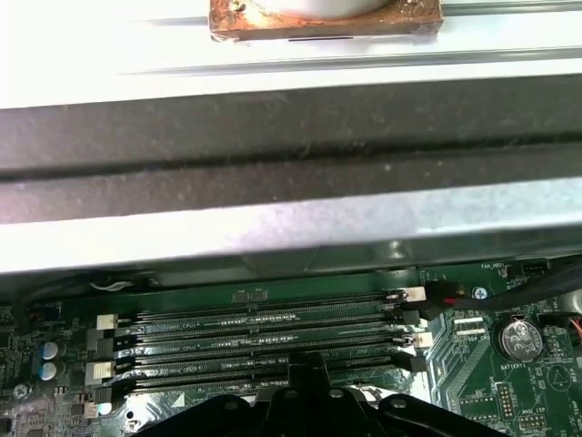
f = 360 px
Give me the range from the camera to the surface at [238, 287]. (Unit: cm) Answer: From the lens, the surface at [238, 287] is about 18.2 cm away.
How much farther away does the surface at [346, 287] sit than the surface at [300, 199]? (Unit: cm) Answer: Relative to the surface at [300, 199], the surface at [346, 287] is further back by 14.3 cm.
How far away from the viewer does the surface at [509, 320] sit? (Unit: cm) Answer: Measured from the camera, the surface at [509, 320] is 17.9 cm away.
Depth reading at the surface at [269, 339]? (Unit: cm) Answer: In camera coordinates, the surface at [269, 339] has a depth of 17.6 cm.
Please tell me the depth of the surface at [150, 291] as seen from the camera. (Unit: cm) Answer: The depth of the surface at [150, 291] is 18.1 cm.
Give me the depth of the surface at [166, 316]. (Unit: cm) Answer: The range from the camera to the surface at [166, 316] is 17.7 cm.
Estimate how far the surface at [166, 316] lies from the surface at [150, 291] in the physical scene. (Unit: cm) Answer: The Euclidean distance from the surface at [150, 291] to the surface at [166, 316] measures 1.5 cm.
